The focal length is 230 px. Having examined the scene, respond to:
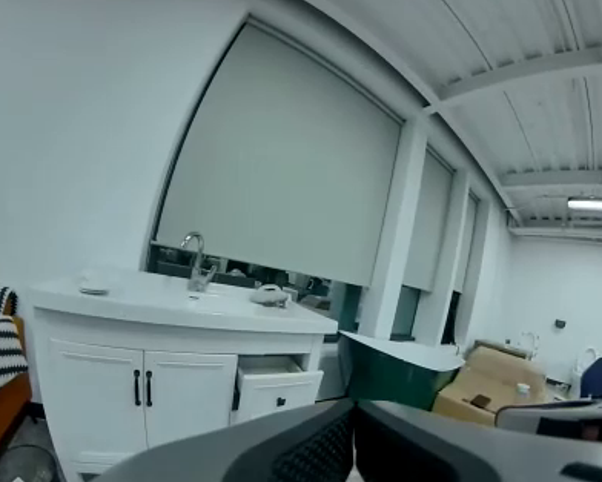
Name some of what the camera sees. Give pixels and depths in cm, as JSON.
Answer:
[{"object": "drawer", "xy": [277, 382], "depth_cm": 67.6}]

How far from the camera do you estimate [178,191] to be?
1.289m

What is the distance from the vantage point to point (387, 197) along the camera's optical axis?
2.011 metres

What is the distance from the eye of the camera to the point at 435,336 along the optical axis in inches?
84.45

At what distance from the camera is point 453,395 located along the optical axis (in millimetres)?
923

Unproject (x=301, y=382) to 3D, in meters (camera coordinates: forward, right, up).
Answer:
(0.721, -0.014, -0.493)

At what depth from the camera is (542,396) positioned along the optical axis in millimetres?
700

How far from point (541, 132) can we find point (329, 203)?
8.272ft

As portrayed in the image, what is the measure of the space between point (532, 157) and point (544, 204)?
143.4cm

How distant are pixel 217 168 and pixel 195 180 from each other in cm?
14.3

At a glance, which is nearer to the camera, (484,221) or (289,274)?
(289,274)

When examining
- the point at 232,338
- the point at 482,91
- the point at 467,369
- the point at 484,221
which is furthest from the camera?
the point at 484,221

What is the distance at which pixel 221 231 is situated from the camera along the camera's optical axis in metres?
1.390

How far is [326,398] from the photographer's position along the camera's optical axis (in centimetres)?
144.4

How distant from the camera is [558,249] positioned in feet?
8.518

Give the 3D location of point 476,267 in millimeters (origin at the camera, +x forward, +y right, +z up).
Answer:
(2663, 2450, -296)

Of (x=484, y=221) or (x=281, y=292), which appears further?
(x=484, y=221)

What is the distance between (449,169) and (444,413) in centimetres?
274.7
